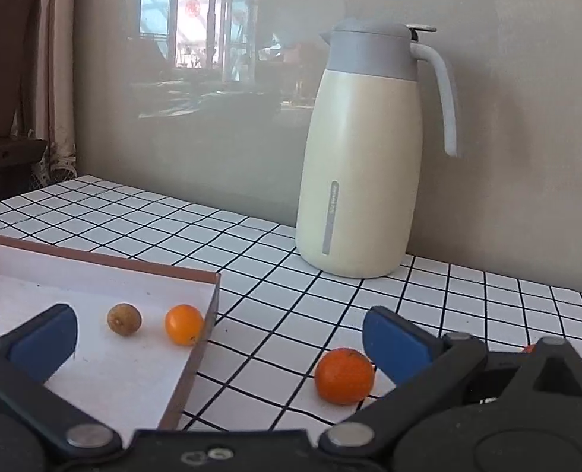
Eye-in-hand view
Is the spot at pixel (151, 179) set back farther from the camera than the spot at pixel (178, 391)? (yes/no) Yes
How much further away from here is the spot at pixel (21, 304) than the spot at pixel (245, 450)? 11.3 in
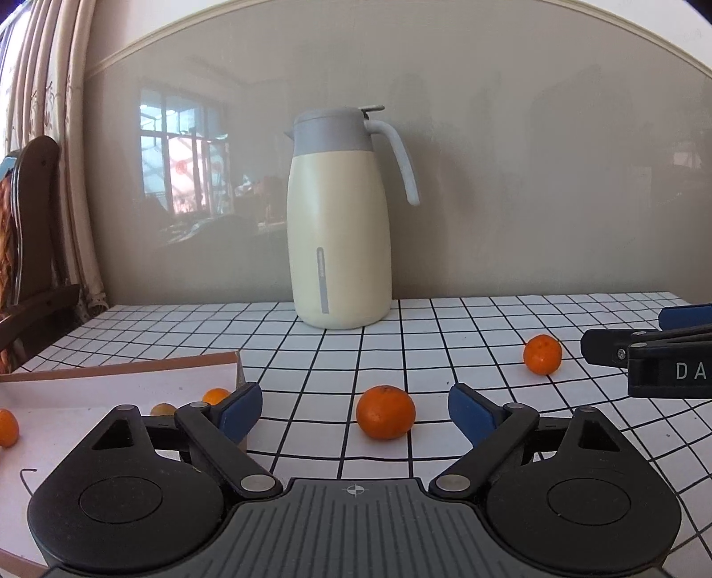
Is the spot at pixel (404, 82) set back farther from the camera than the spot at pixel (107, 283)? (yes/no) No
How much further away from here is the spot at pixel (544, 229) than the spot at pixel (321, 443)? 9.6 in
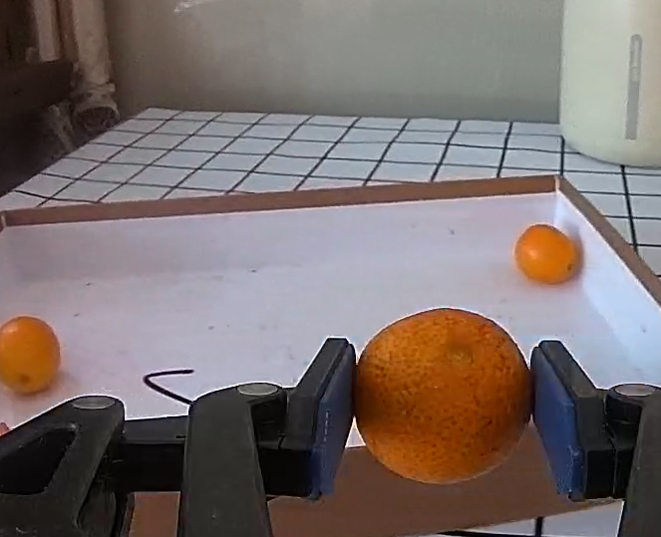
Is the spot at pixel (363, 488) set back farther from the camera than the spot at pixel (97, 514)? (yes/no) Yes
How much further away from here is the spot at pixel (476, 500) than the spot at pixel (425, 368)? 4.1 in
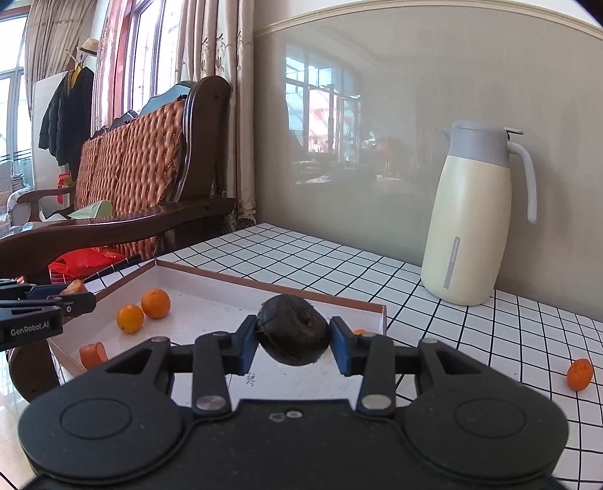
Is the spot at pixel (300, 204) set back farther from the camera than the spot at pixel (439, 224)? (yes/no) Yes
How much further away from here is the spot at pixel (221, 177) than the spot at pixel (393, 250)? 7.0 in
